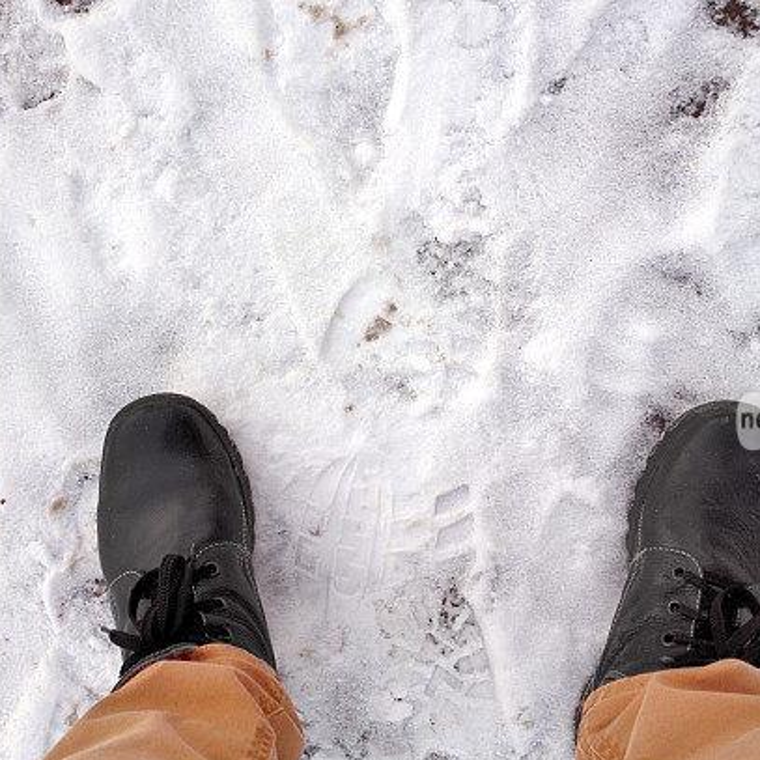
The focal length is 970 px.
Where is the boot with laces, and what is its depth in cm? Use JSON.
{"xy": [708, 551], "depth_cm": 65.3}
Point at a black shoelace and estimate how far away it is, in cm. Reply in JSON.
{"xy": [734, 626], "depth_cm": 61.8}
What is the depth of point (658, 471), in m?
0.652
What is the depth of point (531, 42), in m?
0.649
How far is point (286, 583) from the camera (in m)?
0.676
